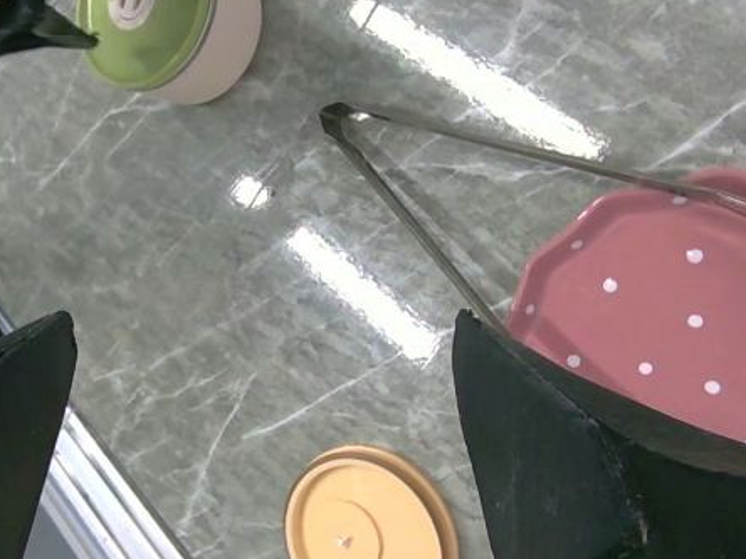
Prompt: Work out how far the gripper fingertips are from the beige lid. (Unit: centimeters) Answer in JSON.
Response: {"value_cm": 30.4}

